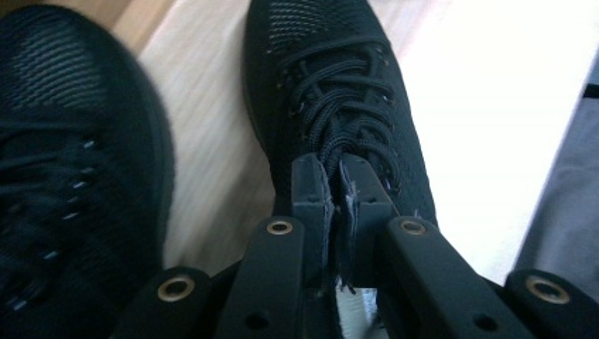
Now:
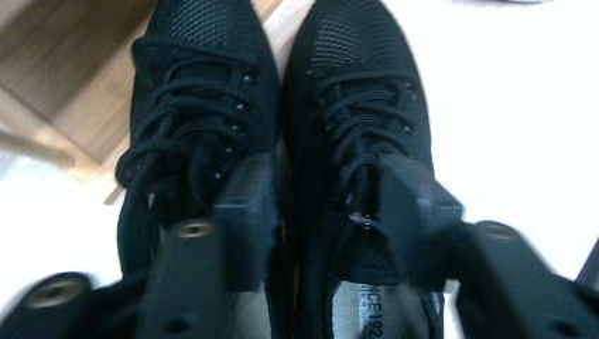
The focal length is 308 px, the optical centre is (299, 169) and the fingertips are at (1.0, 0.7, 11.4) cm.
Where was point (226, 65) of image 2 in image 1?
[62, 131]
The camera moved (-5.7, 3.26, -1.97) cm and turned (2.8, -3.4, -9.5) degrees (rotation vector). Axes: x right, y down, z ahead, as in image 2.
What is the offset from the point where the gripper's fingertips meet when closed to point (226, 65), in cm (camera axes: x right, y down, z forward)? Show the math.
Match in image 1: (62, 131)
Lens distortion: small
Corrected for the turn = (62, 131) rotated by (-2.8, 3.4, 9.5) degrees = (99, 112)
Parallax in x = 99 − 226 = -127 px
Pixels from centre = 99 − 299 = -200 px
Depth = (focal length × move right − pixels from centre × move ahead) / parallax = (308 × (-5.7) − (-200) × (-1.97)) / (-127) = (-1755.6 − 394) / (-127) = -2149.6 / (-127) = 16.9 cm
Right of the camera = (x − centre x) × depth / focal length = (226 − 299) × 16.9 / 308 = -4.0 cm
Down from the camera = (y − centre y) × depth / focal length = (65 − 169) × 16.9 / 308 = -5.7 cm
From the fingertips = (right, down, depth) − fingertips = (-4.0, -5.7, 16.9) − (1.0, 0.7, 11.4) = (-5.0, -6.4, 5.5) cm
Would closing now pinch that exact spot? no
